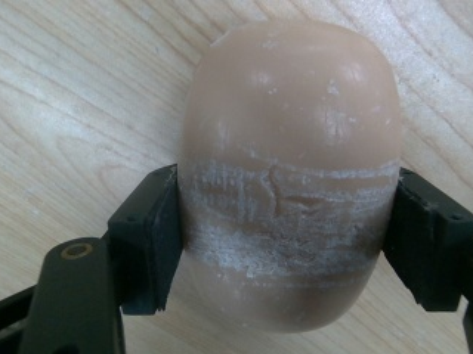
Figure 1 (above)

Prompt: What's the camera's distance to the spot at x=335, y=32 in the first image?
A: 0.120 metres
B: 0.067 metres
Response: B

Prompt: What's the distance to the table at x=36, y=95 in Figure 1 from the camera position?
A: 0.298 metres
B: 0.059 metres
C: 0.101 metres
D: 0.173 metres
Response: C

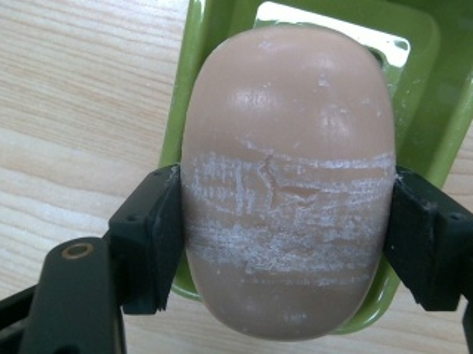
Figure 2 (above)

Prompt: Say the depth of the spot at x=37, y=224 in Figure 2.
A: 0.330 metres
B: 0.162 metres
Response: B

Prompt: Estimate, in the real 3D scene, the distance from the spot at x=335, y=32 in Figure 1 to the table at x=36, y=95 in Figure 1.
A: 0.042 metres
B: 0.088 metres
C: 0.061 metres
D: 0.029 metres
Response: B

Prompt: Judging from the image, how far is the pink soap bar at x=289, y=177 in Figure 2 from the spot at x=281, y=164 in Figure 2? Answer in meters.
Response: 0.003 metres.

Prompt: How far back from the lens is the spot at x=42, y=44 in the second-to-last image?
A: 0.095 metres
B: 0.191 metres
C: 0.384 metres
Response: A

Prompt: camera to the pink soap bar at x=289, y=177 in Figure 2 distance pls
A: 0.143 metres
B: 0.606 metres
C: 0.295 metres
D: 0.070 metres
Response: D

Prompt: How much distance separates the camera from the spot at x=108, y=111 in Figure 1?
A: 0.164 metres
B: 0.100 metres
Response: B

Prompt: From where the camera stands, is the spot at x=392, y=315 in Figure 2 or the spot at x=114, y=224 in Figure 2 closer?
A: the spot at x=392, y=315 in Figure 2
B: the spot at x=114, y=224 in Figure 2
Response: B

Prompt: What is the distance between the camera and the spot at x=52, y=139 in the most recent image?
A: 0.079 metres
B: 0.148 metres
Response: B

